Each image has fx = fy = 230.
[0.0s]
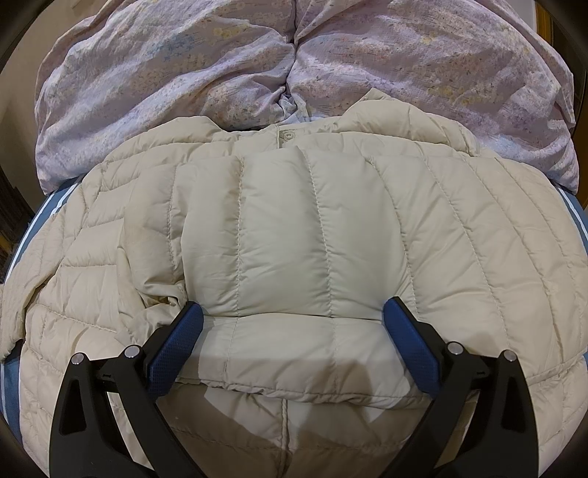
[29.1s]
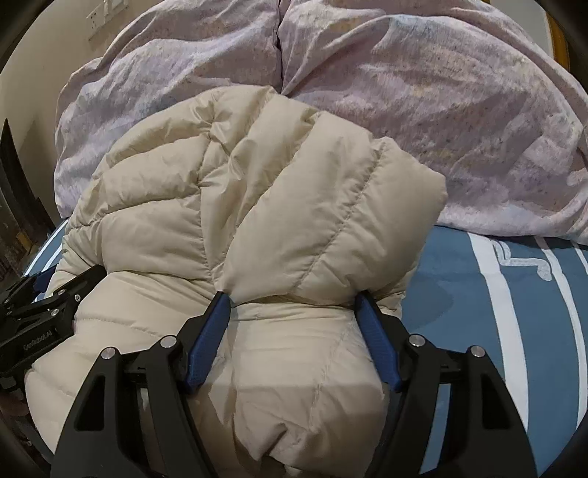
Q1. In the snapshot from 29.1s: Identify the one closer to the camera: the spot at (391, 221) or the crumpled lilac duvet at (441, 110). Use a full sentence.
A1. From the camera's viewpoint, the closer of the spot at (391, 221) and the crumpled lilac duvet at (441, 110) is the spot at (391, 221).

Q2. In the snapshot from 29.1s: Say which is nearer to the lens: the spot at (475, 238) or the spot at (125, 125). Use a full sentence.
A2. Of the spot at (475, 238) and the spot at (125, 125), the camera is closer to the spot at (475, 238).

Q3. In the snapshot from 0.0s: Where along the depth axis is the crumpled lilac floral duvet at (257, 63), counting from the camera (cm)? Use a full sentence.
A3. The crumpled lilac floral duvet at (257, 63) sits 20.8 cm from the camera.

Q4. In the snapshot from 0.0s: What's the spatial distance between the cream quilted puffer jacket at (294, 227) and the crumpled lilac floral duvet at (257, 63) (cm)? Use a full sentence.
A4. A straight line from the cream quilted puffer jacket at (294, 227) to the crumpled lilac floral duvet at (257, 63) would be 23.0 cm long.

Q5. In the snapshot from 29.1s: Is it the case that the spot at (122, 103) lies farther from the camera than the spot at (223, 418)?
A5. Yes

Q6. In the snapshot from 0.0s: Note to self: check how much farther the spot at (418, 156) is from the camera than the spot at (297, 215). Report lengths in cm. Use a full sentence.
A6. The depth gap between the spot at (297, 215) and the farther spot at (418, 156) is 5.0 cm.

